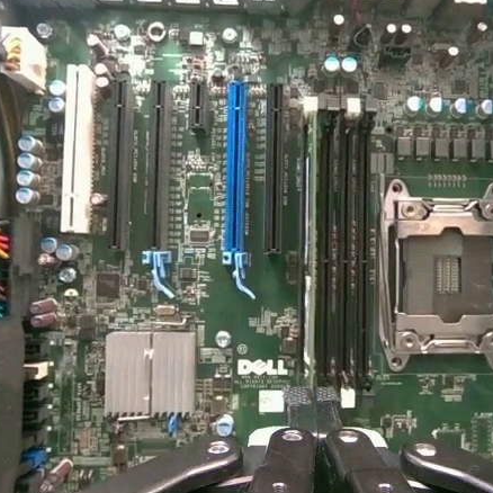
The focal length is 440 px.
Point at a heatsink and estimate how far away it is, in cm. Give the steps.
Location: (150, 370)
Edge pixels: (106, 373), (195, 373)
Size in pixels = 195 - 106 = 89 px
Real size ≈ 4.4 cm
Depth = focal length · real size / size in pixels = 440 · 4.4 / 89 = 21.8 cm
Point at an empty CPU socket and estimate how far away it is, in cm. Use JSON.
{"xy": [449, 263], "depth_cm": 24.2}
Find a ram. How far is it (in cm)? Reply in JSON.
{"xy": [312, 242], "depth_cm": 21.9}
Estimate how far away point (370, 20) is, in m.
0.247
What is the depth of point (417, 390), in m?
0.241
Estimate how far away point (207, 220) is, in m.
0.240
